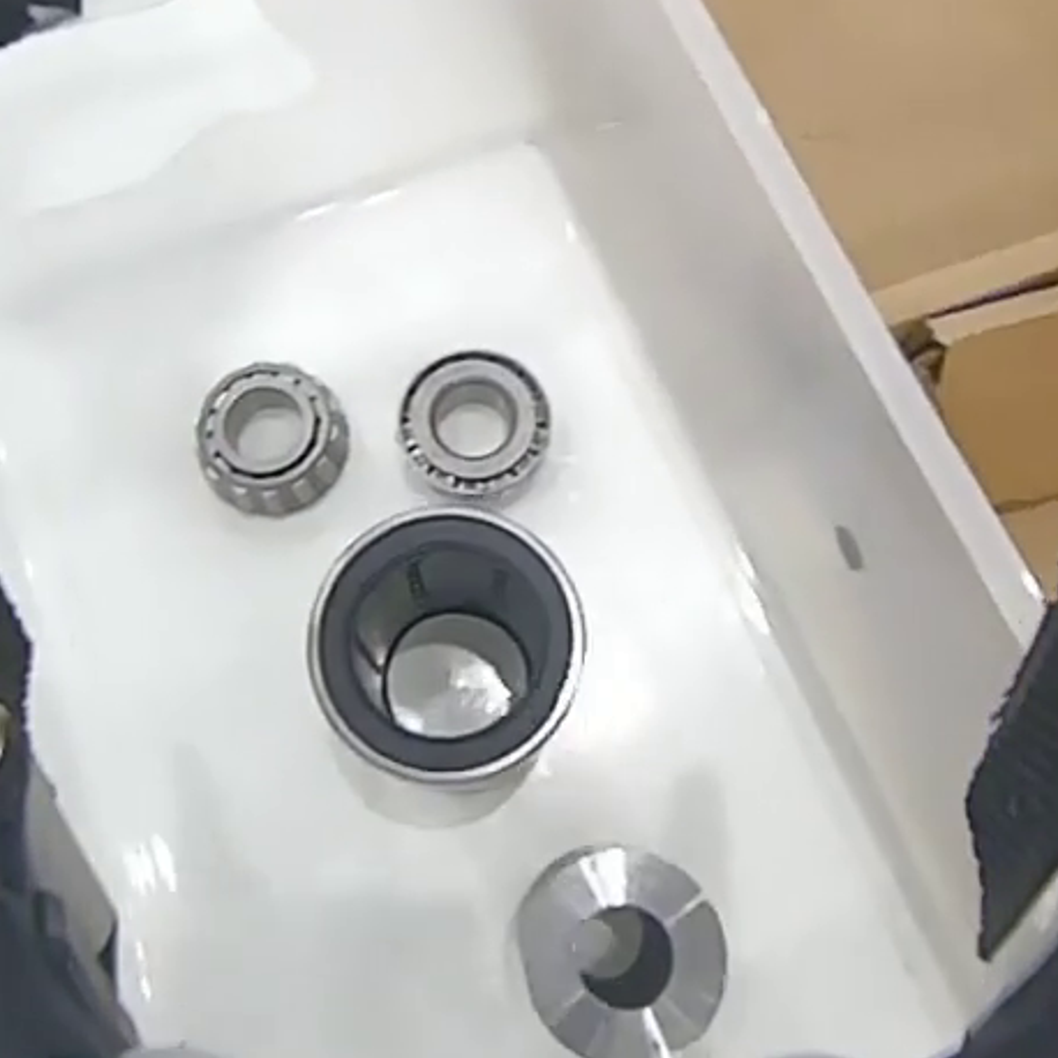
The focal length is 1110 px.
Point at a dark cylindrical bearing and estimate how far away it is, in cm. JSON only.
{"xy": [271, 435], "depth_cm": 28.2}
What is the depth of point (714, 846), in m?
0.254
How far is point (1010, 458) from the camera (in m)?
0.260
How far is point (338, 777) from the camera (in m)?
0.259
